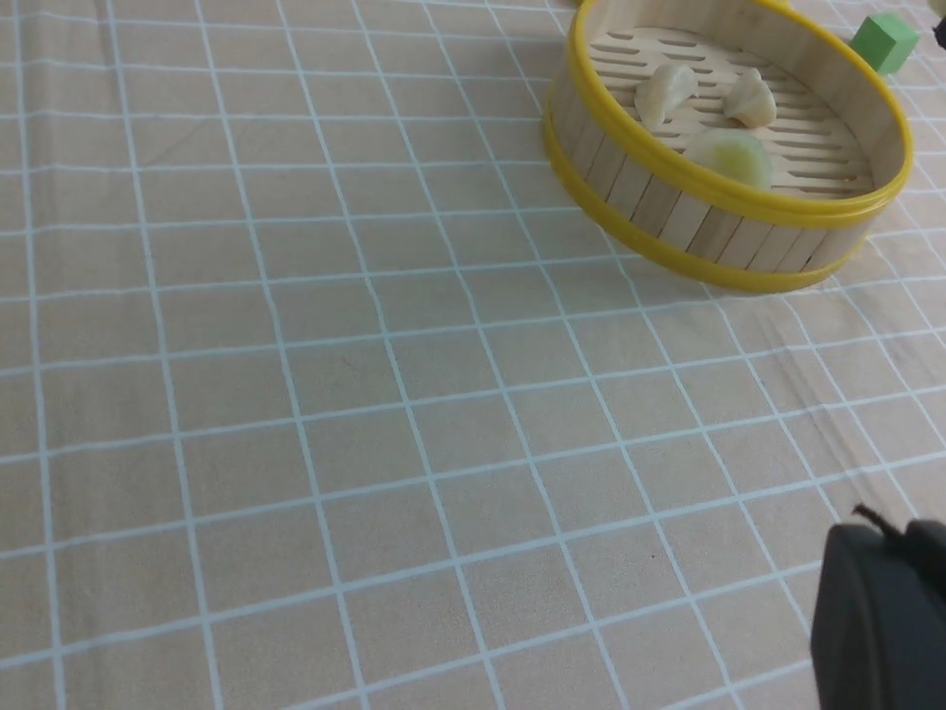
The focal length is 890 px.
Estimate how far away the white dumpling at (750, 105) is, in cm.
58.7
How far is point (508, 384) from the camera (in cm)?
44.3
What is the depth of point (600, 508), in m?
0.41
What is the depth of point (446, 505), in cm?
38.9
